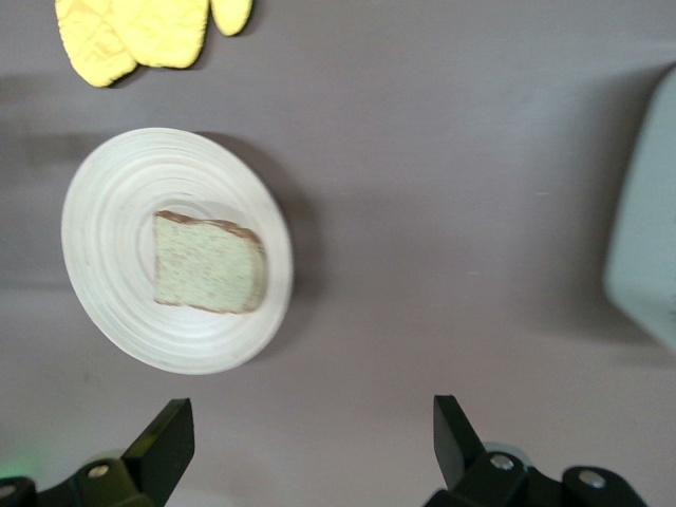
Moving forward 14 cm, would the gripper's fingertips stop short of the bread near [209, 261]? Yes or no?
Answer: Yes
which way from the jaws is the bread in the image, right or left?
Answer: left
Without moving the plate near [146, 171], would the gripper need to be moved left to get in line with it? Yes or no?
Answer: Yes
In the wrist camera image, which vertical direction is the plate near [146, 171] from the bread? Reply with down or up.
Answer: up
